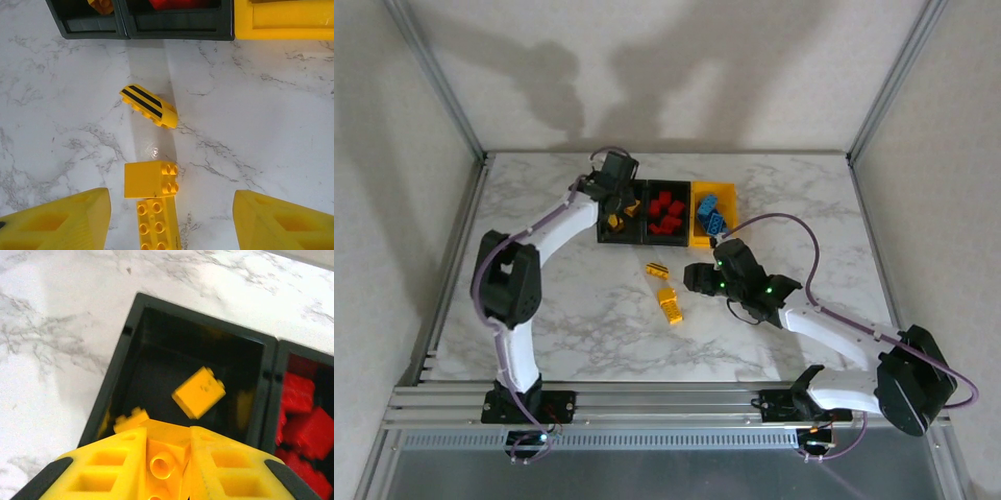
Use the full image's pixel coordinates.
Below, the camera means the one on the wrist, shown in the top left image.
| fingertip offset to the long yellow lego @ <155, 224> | left 0.6 in; down 3.8 in; forward 2.7 in |
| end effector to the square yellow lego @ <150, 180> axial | 3.4 in |
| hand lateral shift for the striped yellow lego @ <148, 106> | left 0.9 in |
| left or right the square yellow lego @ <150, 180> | left |
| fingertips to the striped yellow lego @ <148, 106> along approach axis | 5.2 in |
